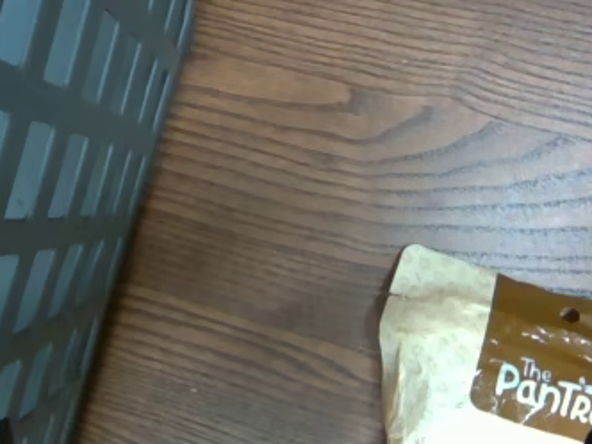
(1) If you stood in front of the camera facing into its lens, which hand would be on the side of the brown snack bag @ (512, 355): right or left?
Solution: left
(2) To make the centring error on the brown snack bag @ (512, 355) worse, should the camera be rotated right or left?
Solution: left
